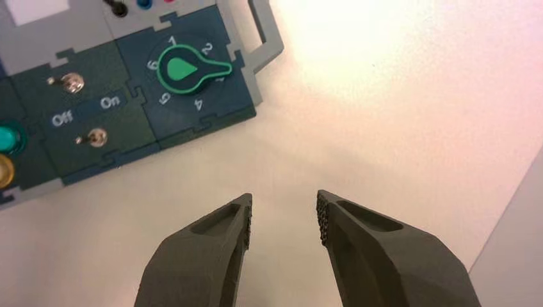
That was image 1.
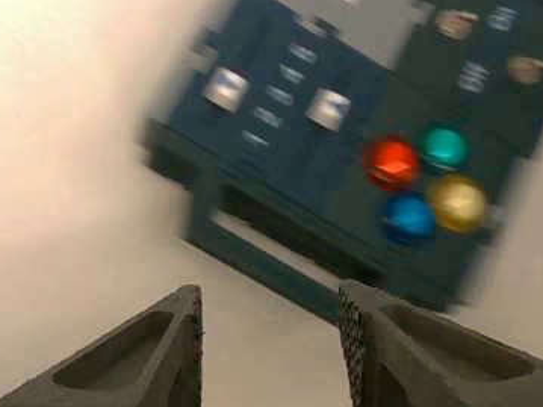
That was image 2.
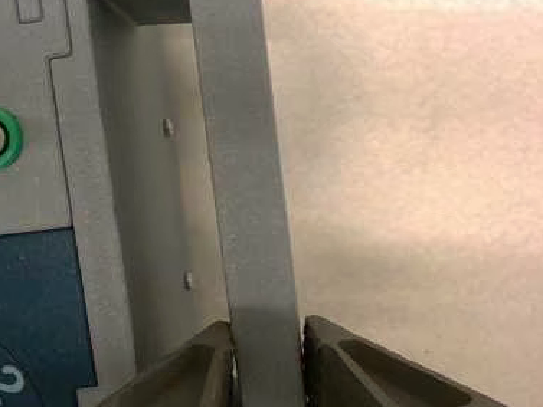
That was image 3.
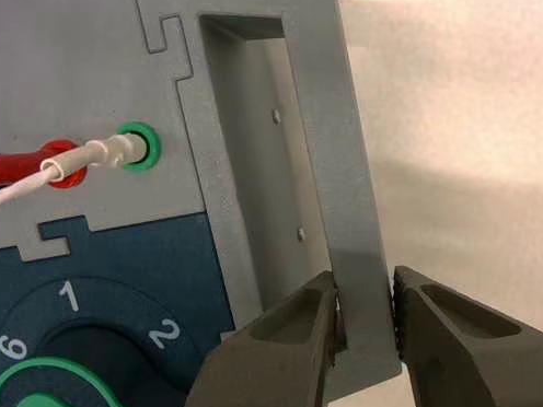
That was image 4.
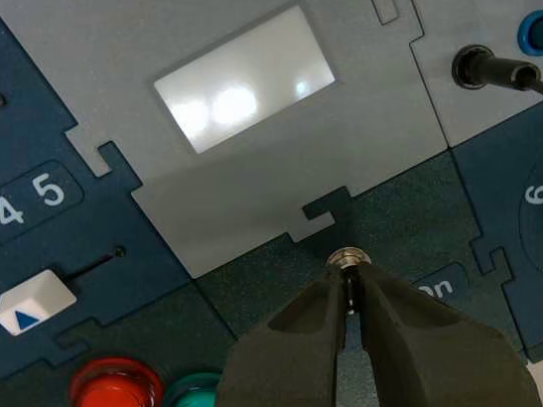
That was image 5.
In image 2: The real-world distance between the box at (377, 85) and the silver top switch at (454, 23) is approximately 2.7 inches.
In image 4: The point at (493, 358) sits 3.0 inches from the camera.
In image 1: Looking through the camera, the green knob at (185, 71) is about 9.2 inches away.
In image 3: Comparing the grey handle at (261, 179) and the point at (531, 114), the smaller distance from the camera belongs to the grey handle at (261, 179).
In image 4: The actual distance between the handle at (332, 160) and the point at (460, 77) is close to 4.3 inches.
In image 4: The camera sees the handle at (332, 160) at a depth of 4.7 inches.
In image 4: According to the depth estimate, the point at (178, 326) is 5.5 inches from the camera.
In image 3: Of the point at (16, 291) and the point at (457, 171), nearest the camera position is the point at (16, 291).
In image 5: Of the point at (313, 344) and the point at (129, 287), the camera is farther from the point at (129, 287).
